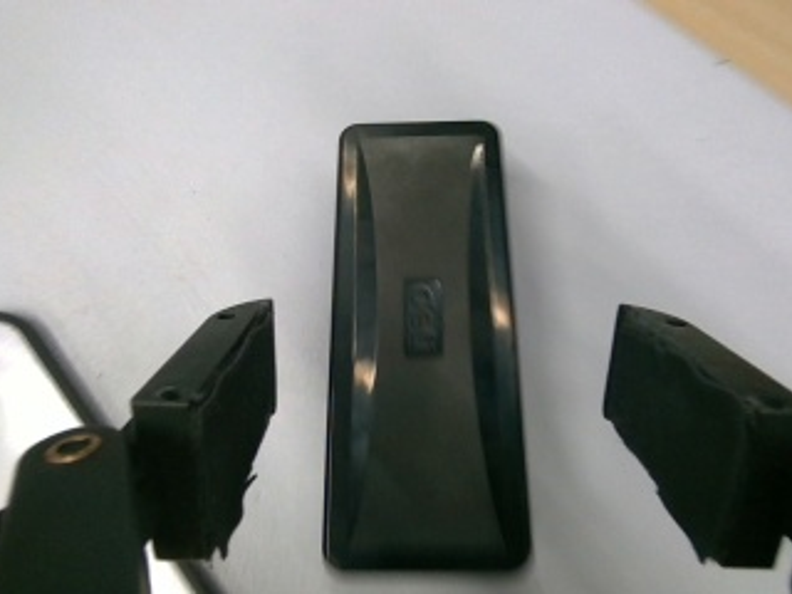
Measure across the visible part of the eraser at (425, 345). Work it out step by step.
Actual size ≈ 4.7 cm
Edges: (332, 345), (513, 345)
Size in pixels = 513 − 332 = 181 px
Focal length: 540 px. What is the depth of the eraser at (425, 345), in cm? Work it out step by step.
Distance from the camera = focal length × actual size / size in pixels = 540 × 4.7 / 181 = 14.0 cm
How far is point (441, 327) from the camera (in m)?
0.141
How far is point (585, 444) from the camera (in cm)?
15.3
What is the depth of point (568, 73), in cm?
19.4
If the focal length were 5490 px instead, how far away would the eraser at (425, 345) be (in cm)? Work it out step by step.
Distance from the camera = focal length × actual size / size in pixels = 5490 × 4.7 / 181 = 142.6 cm
